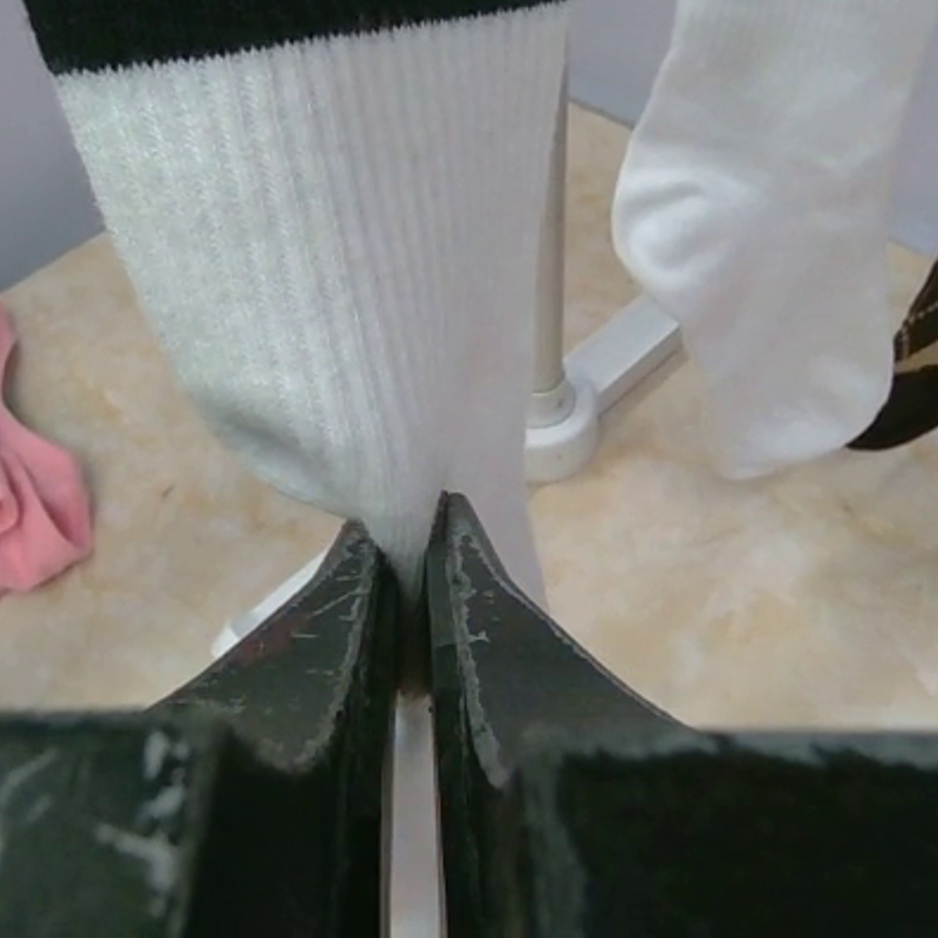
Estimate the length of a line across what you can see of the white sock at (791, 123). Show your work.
True size ≈ 6.8 cm
Endpoints: (653, 95), (894, 144)
Size in pixels = √((894 - 653)² + (144 - 95)²) = 246 px
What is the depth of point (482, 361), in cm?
13.0
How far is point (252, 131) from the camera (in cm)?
9.3
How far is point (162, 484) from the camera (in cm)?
51.5
